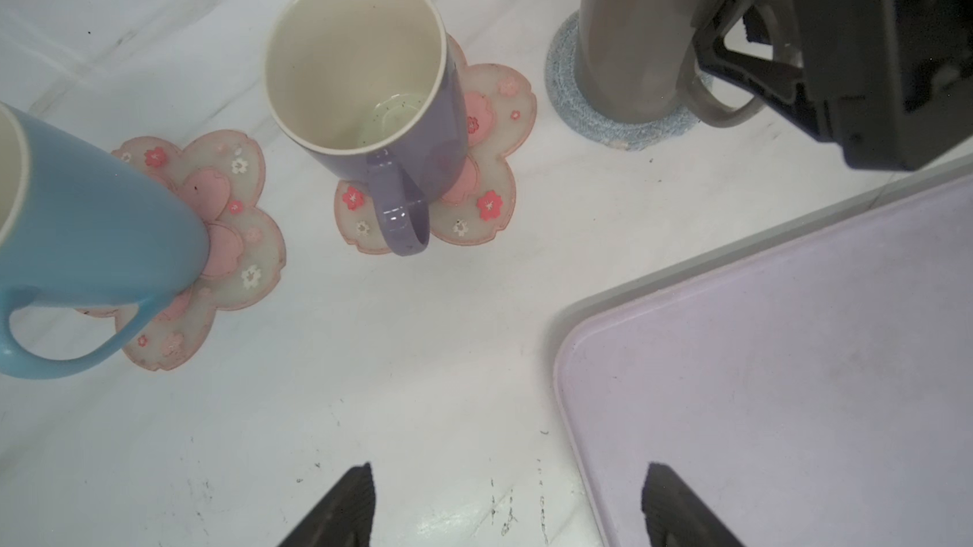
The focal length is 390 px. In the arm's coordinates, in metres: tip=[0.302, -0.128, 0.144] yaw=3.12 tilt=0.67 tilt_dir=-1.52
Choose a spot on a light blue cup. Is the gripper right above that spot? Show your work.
Light blue cup: at (80, 234)
Going straight down, the gripper lands at: (524, 411)
Gap right in the image ≈ -0.198 m
Gap up in the image ≈ 0.081 m
Image right, in the arm's axes = (cos(yaw), sin(yaw)) = (cos(3.12), sin(3.12)) = (-1.000, 0.022)
Image up, in the arm's axes = (-sin(yaw), cos(yaw)) = (-0.022, -1.000)
Move = gap right × image right + gap up × image up = -0.198 × (-1.000, 0.022) + 0.081 × (-0.022, -1.000) = (0.196, -0.085) m
Target = tip + move = (0.302, -0.128) + (0.196, -0.085) = (0.498, -0.213) m
Length of the move = √(0.196² + (-0.085)²) = 0.214 m
Lined up (within 0.02 m)? 0.214 ≥ 0.02, so no
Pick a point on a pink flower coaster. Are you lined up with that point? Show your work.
Pink flower coaster: at (471, 213)
Going straight down, the gripper lands at: (524, 411)
Gap right in the image ≈ -0.032 m
Gap up in the image ≈ 0.114 m
Image right, in the arm's axes = (cos(yaw), sin(yaw)) = (cos(3.12), sin(3.12)) = (-1.000, 0.022)
Image up, in the arm's axes = (-sin(yaw), cos(yaw)) = (-0.022, -1.000)
Move = gap right × image right + gap up × image up = -0.032 × (-1.000, 0.022) + 0.114 × (-0.022, -1.000) = (0.029, -0.115) m
Target = tip + move = (0.302, -0.128) + (0.029, -0.115) = (0.331, -0.243) m
Length of the move = √(0.029² + (-0.115)²) = 0.119 m
Lined up (within 0.02 m)? 0.119 ≥ 0.02, so no
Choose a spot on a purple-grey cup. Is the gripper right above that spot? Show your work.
Purple-grey cup: at (364, 91)
Going straight down, the gripper lands at: (524, 411)
Gap right in the image ≈ -0.097 m
Gap up in the image ≈ 0.181 m
Image right, in the arm's axes = (cos(yaw), sin(yaw)) = (cos(3.12), sin(3.12)) = (-1.000, 0.022)
Image up, in the arm's axes = (-sin(yaw), cos(yaw)) = (-0.022, -1.000)
Move = gap right × image right + gap up × image up = -0.097 × (-1.000, 0.022) + 0.181 × (-0.022, -1.000) = (0.093, -0.183) m
Target = tip + move = (0.302, -0.128) + (0.093, -0.183) = (0.395, -0.311) m
Length of the move = √(0.093² + (-0.183)²) = 0.205 m
Lined up (within 0.02 m)? 0.205 ≥ 0.02, so no
